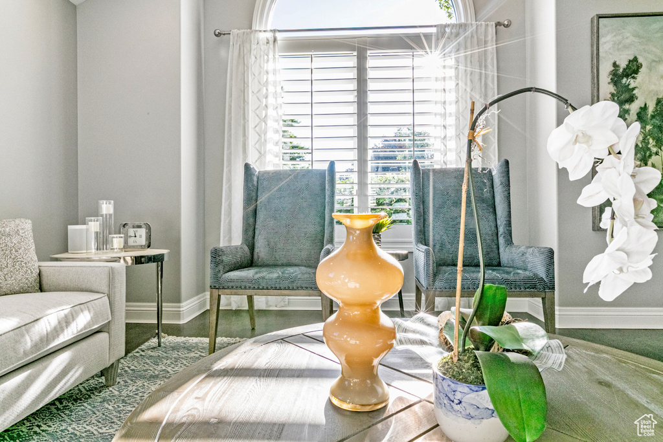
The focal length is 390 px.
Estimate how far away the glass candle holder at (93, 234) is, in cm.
246.9
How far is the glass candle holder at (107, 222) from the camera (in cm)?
259.8
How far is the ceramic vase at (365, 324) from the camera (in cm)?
70.9
